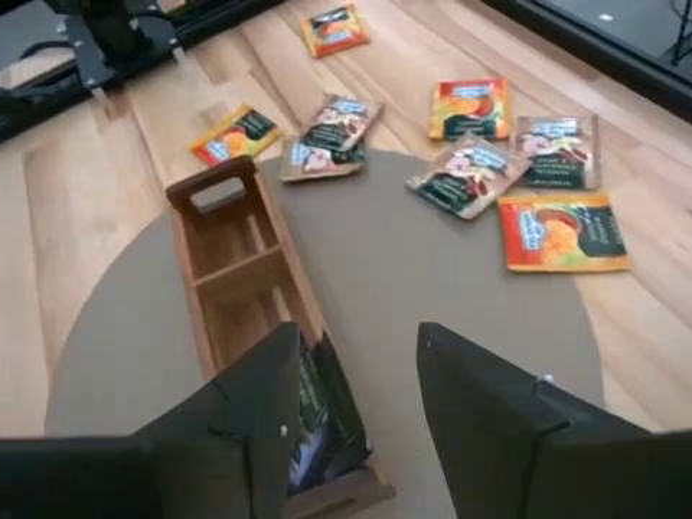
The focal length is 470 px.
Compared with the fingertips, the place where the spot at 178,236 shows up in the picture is higher.
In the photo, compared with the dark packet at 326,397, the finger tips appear higher.
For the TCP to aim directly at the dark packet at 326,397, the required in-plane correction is 0.7 centimetres left and 8.3 centimetres down.
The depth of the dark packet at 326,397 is 22.3 centimetres.
